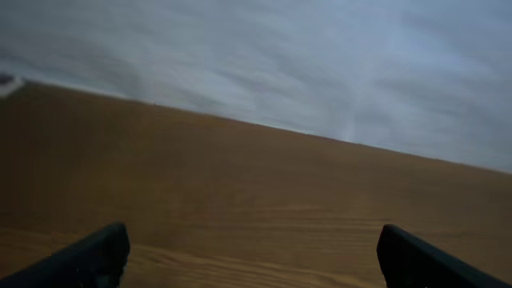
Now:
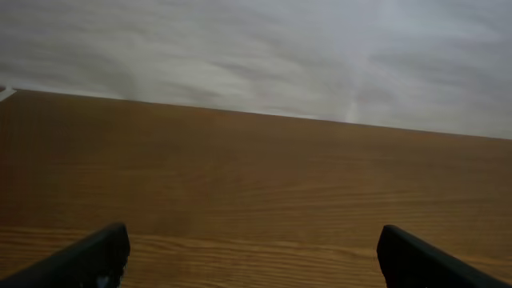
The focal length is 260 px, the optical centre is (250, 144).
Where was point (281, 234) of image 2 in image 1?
[266, 254]
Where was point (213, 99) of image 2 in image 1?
[214, 106]
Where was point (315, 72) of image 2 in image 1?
[317, 90]
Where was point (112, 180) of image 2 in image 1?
[110, 185]
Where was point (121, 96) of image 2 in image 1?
[124, 94]
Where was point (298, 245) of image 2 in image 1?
[281, 267]
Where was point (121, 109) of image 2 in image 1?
[123, 108]
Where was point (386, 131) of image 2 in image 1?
[380, 153]
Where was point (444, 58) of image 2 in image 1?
[443, 88]
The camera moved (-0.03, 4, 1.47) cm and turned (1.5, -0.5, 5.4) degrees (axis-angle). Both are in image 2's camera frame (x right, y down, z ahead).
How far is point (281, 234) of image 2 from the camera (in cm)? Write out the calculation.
Same point in image 1: (266, 254)
Lens distortion: small
Corrected for the turn = (266, 254) rotated by (-1.5, 0.5, -5.4) degrees = (279, 260)
Shift in y = 260 - 234 = 26 px
Pixels from centre = 260 - 144 = 116 px
Depth = (focal length · move down - pixels from centre · move ahead) / shift = (260 · 4 - 116 · 1.47) / 26 = (1040 - 170.52) / 26 = 869.48 / 26 = 33.4 cm
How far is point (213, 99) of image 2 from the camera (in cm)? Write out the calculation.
Same point in image 1: (214, 106)
Lens distortion: small
Corrected for the turn = (214, 106) rotated by (-1.5, 0.5, -5.4) degrees = (213, 116)
Shift in y = 116 - 99 = 17 px
Pixels from centre = 116 - 144 = -28 px
Depth = (focal length · move down - pixels from centre · move ahead) / shift = (260 · 4 - (-28) · 1.47) / 17 = (1040 - (-41.16)) / 17 = 1081.16 / 17 = 63.6 cm
